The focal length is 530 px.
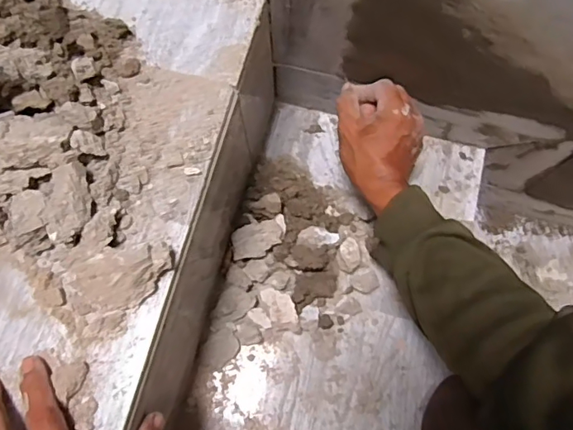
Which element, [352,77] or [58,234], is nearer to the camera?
[58,234]

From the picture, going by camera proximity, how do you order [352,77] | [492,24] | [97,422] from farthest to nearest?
[352,77]
[492,24]
[97,422]

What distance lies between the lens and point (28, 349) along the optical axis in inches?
14.71

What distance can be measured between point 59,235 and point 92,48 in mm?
161

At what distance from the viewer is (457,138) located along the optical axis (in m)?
0.609

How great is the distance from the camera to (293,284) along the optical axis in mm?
566

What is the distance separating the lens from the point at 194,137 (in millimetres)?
418

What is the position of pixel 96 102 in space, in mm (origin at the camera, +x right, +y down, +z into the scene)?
(-152, -89, 417)

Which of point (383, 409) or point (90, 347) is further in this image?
point (383, 409)

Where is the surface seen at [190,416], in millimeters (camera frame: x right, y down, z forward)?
(-97, 203, 529)

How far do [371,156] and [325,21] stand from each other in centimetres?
13.0

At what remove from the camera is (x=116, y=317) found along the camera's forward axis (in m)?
0.379

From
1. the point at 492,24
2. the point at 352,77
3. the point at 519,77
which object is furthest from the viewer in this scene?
the point at 352,77

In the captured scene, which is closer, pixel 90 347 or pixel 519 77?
pixel 90 347

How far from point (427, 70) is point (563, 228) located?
421mm

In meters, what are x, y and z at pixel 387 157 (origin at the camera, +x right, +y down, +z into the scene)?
(0.095, -0.054, 0.495)

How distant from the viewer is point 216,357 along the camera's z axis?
54.7 centimetres

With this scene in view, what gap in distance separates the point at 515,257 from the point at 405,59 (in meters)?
0.403

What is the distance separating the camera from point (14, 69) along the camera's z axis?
0.402 meters

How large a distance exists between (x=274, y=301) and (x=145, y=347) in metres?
0.182

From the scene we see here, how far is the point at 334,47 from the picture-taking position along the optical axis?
50.6 centimetres

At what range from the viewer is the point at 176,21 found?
17.67 inches
